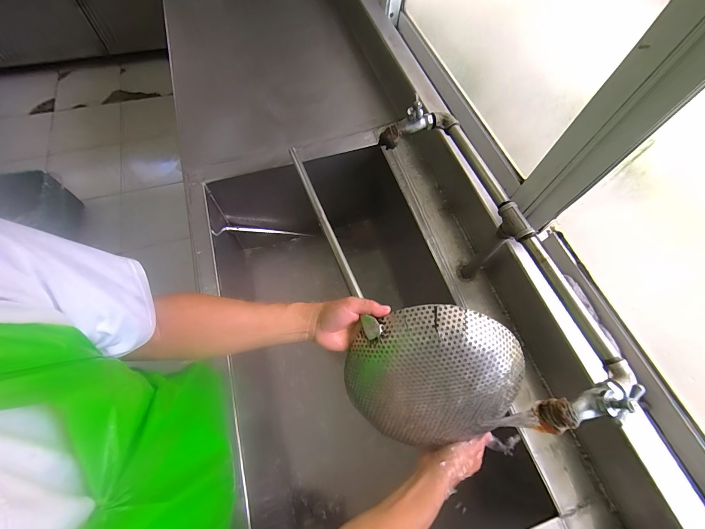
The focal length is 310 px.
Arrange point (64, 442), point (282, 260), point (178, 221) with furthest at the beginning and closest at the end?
point (178, 221) → point (282, 260) → point (64, 442)

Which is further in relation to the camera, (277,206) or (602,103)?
(277,206)

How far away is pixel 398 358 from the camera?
1.439ft

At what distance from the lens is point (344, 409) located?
2.807ft

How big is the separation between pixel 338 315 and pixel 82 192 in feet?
8.18

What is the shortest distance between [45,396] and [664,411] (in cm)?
79.9

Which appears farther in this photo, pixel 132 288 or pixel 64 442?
pixel 132 288

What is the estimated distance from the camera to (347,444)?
31.92 inches

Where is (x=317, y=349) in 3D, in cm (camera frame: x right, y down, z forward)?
(-10.2, 25.3, 92.0)

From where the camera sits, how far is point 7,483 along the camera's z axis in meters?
0.15

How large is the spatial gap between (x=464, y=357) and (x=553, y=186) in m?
0.40

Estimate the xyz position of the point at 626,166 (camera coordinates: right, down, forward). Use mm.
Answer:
(421, -150, 476)

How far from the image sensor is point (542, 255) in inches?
18.01

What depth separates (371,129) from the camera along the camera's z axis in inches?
33.25

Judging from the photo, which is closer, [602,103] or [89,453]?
[89,453]

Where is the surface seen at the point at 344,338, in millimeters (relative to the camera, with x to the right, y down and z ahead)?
(-12, 116, 484)

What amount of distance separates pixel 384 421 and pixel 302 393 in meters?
0.45

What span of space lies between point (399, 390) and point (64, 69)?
95.55 inches

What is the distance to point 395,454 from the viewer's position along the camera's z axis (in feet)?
2.59

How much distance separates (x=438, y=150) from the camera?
2.520ft

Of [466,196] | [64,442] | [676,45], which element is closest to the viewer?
[64,442]

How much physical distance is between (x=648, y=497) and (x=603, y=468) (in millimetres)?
58

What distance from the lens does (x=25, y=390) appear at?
0.18 meters
